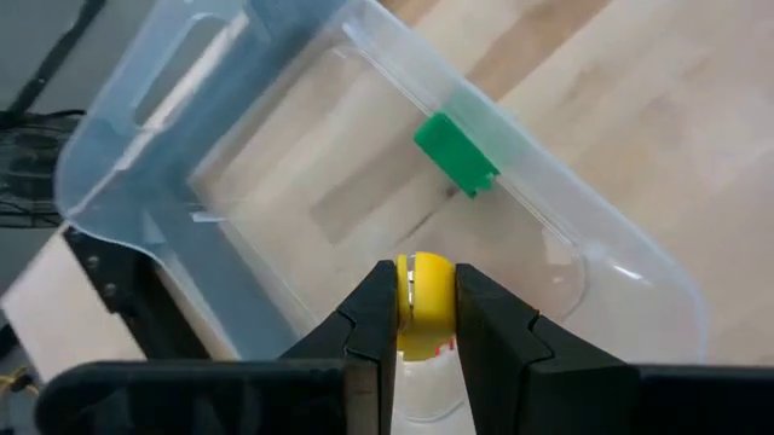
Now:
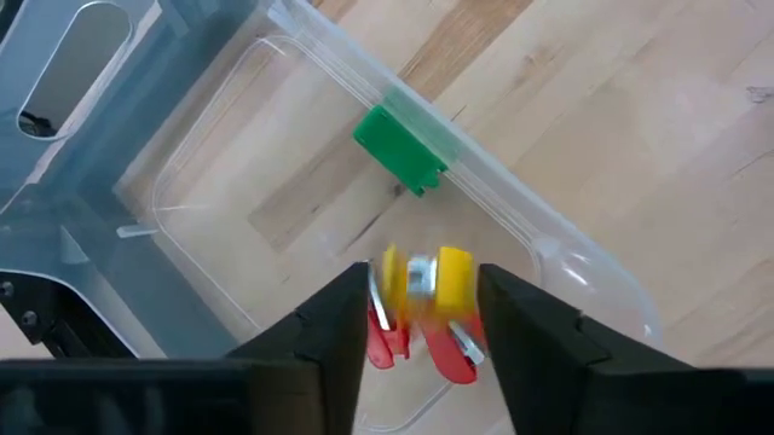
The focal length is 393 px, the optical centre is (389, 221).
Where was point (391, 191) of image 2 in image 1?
[444, 192]
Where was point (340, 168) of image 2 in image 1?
[397, 169]
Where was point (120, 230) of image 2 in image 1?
[194, 215]
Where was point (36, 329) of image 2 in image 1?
[115, 300]
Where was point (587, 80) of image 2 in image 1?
[639, 96]
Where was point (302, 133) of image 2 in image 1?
[364, 135]
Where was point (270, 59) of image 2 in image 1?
[338, 67]
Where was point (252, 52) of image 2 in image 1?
[322, 60]
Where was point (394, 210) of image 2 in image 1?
[447, 210]
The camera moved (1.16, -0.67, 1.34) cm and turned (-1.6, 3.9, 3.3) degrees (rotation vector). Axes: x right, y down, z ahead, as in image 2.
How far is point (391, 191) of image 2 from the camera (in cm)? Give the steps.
Same point in image 1: (444, 192)
Lens distortion: small
With the camera's turn undone = (444, 192) rotated by (1.6, -3.9, -3.3) degrees = (415, 179)
Parallax in x = 415 - 391 = 24 px
Pixels from centre = 415 - 389 = 26 px
Depth = (focal length · move right - pixels from centre · move ahead) / parallax = (393 · 1.16 - 26 · 1.34) / 24 = (455.88 - 34.84) / 24 = 421.04 / 24 = 17.5 cm
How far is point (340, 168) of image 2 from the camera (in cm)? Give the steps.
Same point in image 1: (397, 169)
Lens distortion: small
With the camera's turn undone = (397, 169) rotated by (1.6, -3.9, -3.3) degrees = (367, 158)
Parallax in x = 367 - 340 = 27 px
Pixels from centre = 367 - 389 = -22 px
Depth = (focal length · move right - pixels from centre · move ahead) / parallax = (393 · 1.16 - (-22) · 1.34) / 27 = (455.88 - (-29.48)) / 27 = 485.36 / 27 = 18.0 cm
